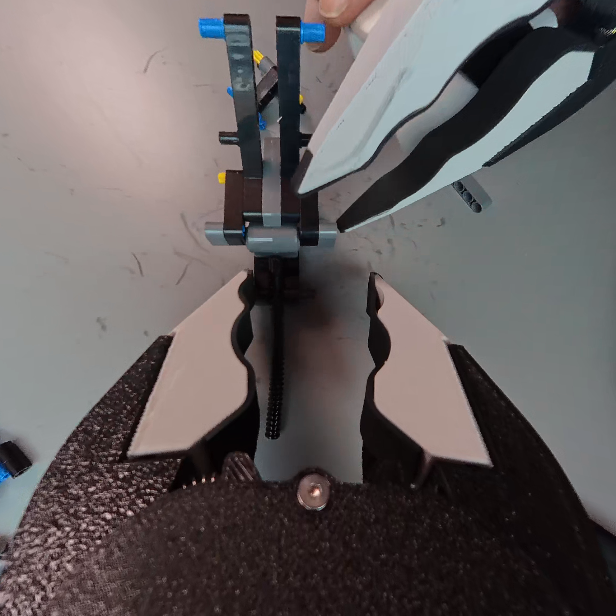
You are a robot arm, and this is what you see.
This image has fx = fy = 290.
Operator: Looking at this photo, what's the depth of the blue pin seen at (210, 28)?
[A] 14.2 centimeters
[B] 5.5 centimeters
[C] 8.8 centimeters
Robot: C
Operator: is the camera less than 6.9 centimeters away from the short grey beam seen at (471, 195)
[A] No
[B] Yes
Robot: A
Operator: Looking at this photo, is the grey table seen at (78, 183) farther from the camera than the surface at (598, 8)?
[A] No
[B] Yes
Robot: B
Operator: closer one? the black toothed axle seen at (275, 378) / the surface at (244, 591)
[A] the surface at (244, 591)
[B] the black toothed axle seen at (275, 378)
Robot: A
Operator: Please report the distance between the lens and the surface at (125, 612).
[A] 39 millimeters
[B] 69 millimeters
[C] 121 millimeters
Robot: A
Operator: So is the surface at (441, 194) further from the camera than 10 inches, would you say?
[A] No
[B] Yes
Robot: A
